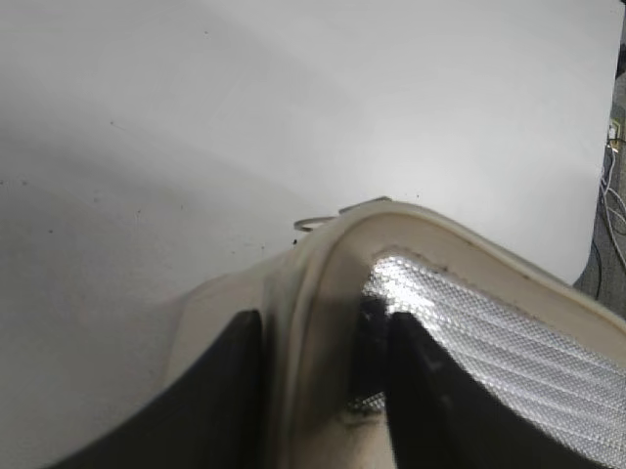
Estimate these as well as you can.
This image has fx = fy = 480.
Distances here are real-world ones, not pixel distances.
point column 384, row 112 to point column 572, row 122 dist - 0.175 meters
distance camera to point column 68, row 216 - 0.223 meters
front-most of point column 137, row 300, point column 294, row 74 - Point column 137, row 300
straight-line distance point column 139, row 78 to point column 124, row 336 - 0.128 meters
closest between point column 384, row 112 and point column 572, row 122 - Point column 384, row 112
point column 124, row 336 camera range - 0.223 meters
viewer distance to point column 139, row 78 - 0.247 meters
